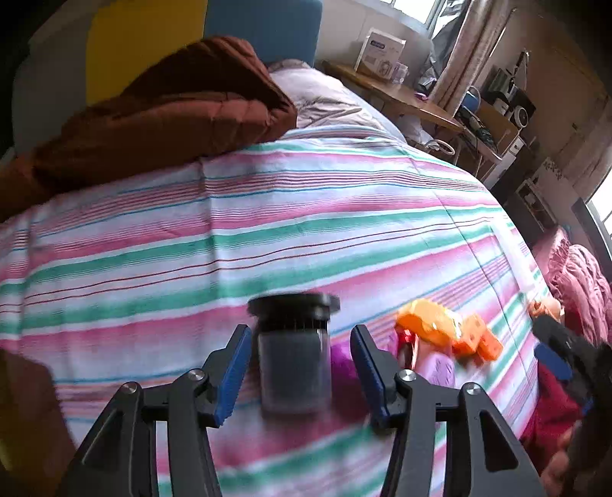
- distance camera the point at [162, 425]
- 10.7 cm
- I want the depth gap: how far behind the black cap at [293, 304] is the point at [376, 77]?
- 57.7 cm
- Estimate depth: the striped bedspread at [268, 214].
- 21.5 cm
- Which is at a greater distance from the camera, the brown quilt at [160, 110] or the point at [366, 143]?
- the point at [366, 143]
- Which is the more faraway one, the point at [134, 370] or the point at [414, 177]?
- the point at [414, 177]
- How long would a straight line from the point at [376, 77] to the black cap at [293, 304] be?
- 104.1 cm
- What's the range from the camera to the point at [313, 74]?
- 44.9 cm
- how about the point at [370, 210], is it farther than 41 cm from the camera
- no
